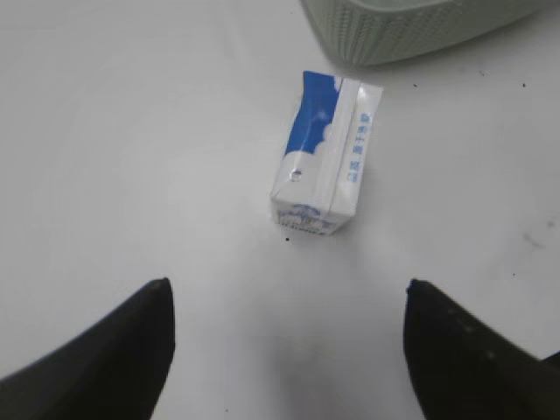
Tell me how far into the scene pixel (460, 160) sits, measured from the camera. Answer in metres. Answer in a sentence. Seen from the camera, pixel (460, 160) lies at a depth of 0.32 m.
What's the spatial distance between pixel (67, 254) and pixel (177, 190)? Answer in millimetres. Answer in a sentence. A string stretched from pixel (67, 254) to pixel (177, 190) would measure 85 mm.
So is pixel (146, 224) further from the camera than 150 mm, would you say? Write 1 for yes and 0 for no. 1
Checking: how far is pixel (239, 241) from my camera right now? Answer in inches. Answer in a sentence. The camera is separated from pixel (239, 241) by 12 in.
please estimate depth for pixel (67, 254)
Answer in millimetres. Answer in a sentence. The camera sees pixel (67, 254) at a depth of 298 mm.
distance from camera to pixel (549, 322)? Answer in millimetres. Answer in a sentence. Pixel (549, 322) lies at roughly 295 mm from the camera.
